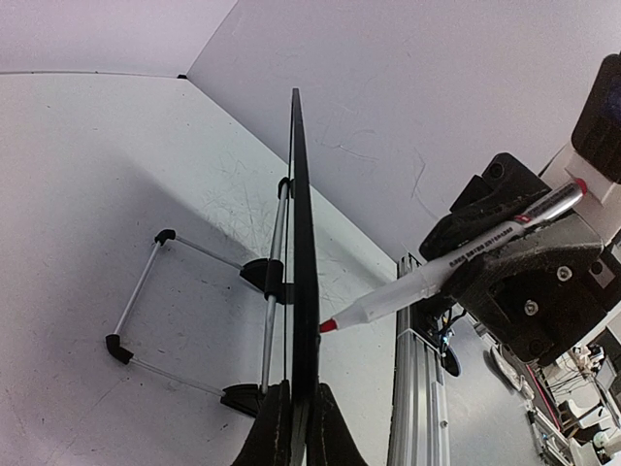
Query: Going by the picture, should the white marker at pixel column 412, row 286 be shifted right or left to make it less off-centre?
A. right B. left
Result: B. left
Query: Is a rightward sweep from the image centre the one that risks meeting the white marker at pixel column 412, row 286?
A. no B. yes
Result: B. yes
